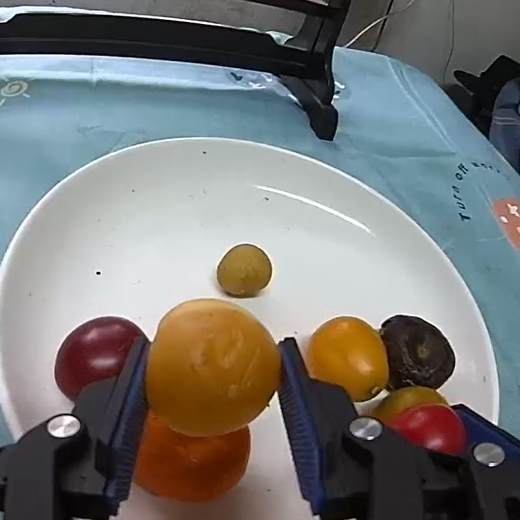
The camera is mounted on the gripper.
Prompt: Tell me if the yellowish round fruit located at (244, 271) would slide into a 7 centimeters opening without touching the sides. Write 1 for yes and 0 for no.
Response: 1

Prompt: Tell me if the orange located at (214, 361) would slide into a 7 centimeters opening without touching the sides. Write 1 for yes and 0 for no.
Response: 1

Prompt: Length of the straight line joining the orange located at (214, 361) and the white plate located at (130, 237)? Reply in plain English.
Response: Roughly 14.3 centimeters in a straight line.

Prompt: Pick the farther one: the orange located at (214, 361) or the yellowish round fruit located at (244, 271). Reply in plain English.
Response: I think the yellowish round fruit.

